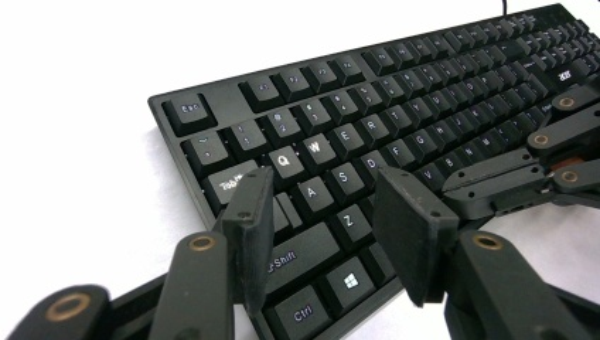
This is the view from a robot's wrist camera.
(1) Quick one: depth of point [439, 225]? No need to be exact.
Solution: 7 centimeters
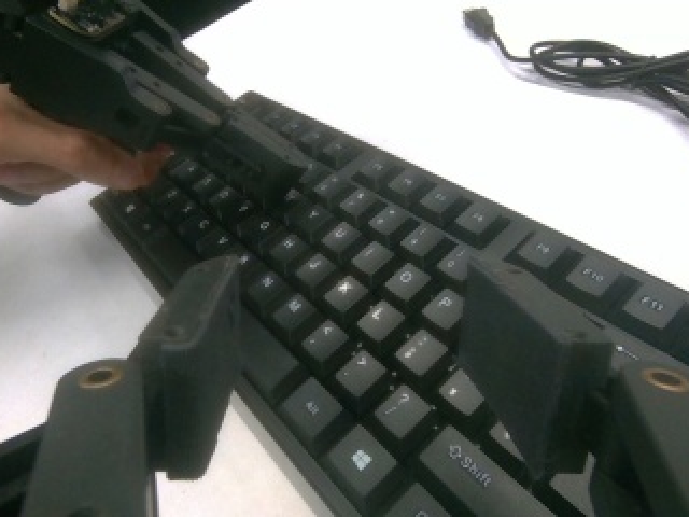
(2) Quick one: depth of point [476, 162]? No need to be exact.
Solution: 25 centimeters
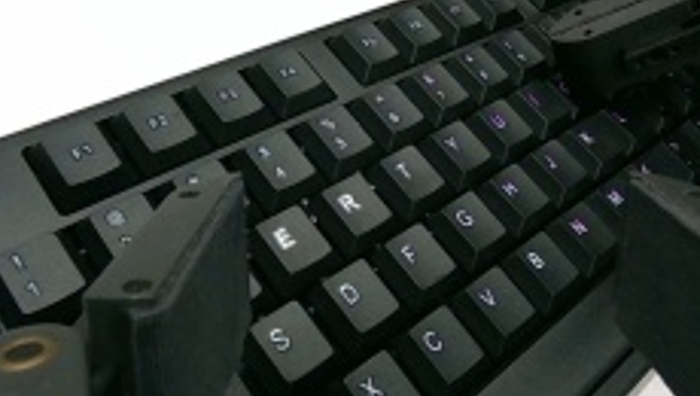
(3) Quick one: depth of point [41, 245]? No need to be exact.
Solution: 13 centimeters
